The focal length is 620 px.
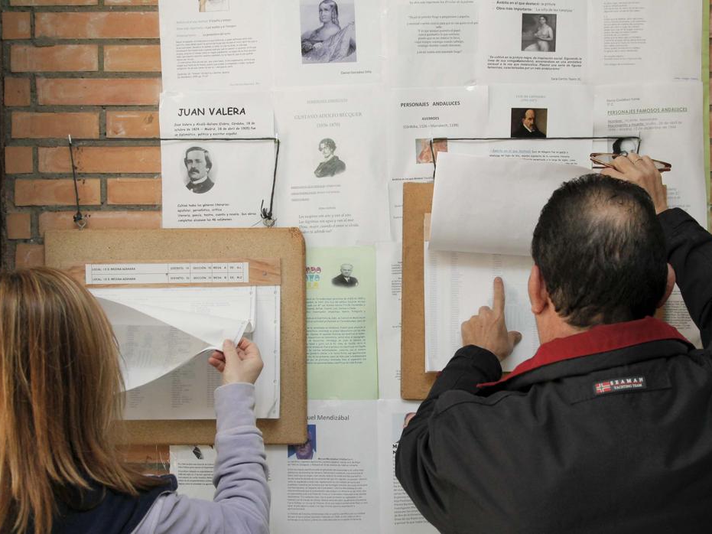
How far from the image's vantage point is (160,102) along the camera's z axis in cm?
154

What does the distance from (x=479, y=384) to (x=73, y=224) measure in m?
1.08

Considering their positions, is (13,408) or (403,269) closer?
(13,408)

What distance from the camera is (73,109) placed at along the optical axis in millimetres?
1559

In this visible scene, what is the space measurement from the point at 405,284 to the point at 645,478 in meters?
0.75

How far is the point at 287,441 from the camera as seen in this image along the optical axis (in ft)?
4.96

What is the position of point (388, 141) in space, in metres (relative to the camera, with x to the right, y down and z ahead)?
(0.08, -0.31, 1.53)

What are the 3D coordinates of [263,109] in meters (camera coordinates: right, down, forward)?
(-0.23, -0.39, 1.53)

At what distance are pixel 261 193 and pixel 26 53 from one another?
2.23 ft

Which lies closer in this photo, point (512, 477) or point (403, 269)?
point (512, 477)

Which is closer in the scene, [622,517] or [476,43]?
[622,517]

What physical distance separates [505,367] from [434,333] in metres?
0.18

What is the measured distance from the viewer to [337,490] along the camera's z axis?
154 centimetres

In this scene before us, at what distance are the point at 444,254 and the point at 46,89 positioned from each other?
1067 mm

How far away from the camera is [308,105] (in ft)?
5.02

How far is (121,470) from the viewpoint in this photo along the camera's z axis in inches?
36.9

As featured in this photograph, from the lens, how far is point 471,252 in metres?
1.46

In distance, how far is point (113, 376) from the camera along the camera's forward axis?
101cm

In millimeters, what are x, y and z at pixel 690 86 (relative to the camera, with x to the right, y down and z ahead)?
(808, -434, 1497)

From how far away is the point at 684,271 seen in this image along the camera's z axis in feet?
3.89

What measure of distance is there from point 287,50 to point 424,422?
962 mm
